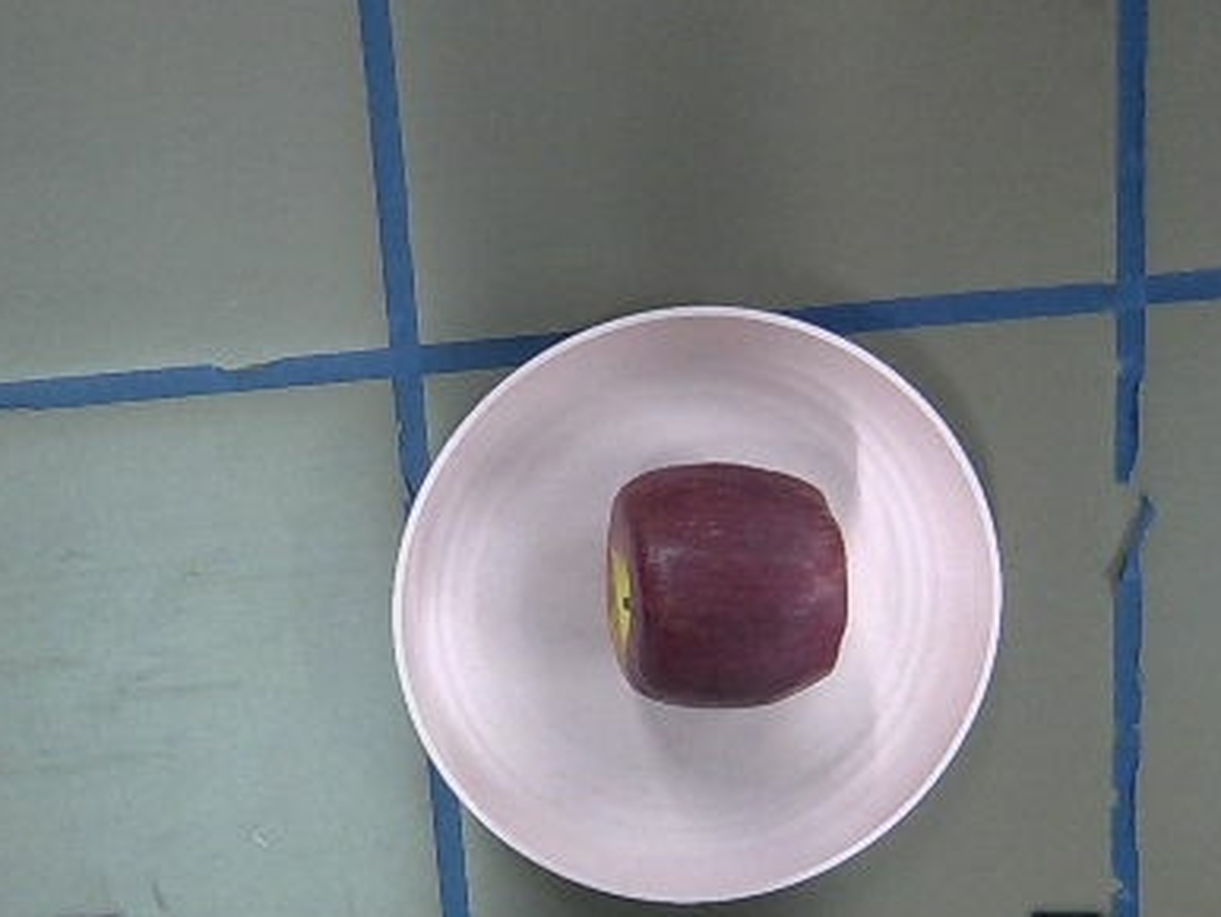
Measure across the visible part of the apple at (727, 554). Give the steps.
Real size ≈ 7.3 cm
Edges: (727, 463), (727, 706)
Size in the image = 706 - 463 = 243 px
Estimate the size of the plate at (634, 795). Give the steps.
Real size ≈ 19.7 cm
Edges: (482, 820), (914, 389)
Size in the image = √((914 - 482)² + (820 - 389)²) = 610 px
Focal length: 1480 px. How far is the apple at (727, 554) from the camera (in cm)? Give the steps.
Depth = focal length × real size / size in the image = 1480 × 7.3 / 243 = 44.5 cm
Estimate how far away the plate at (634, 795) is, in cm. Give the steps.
Depth = focal length × real size / size in the image = 1480 × 19.7 / 610 = 47.8 cm
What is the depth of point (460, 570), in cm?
49.5
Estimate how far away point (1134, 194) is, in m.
0.48
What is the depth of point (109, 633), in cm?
50.8
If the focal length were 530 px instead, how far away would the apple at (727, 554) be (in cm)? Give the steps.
Depth = focal length × real size / size in the image = 530 × 7.3 / 243 = 15.9 cm
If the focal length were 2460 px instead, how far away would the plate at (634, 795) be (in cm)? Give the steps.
Depth = focal length × real size / size in the image = 2460 × 19.7 / 610 = 79.4 cm
